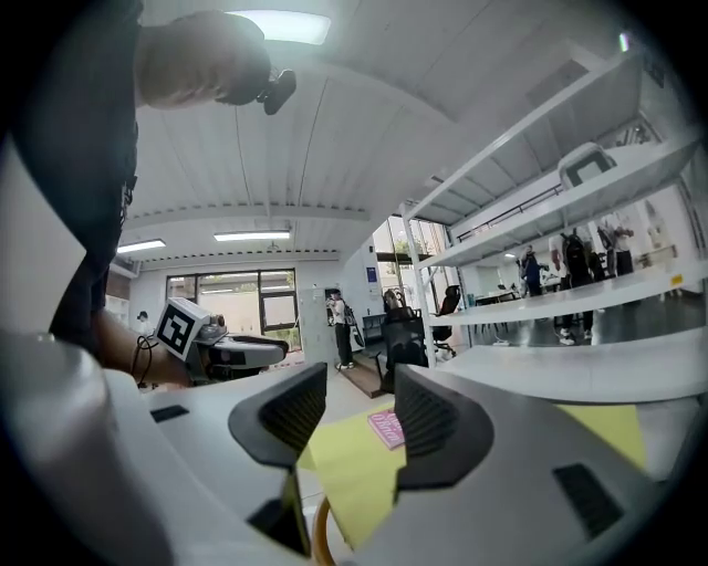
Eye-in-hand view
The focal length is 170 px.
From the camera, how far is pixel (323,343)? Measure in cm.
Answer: Approximately 349.6cm
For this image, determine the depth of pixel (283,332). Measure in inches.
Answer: Approximately 152.2in
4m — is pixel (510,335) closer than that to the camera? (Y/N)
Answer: Y
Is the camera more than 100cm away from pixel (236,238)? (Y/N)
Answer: Y
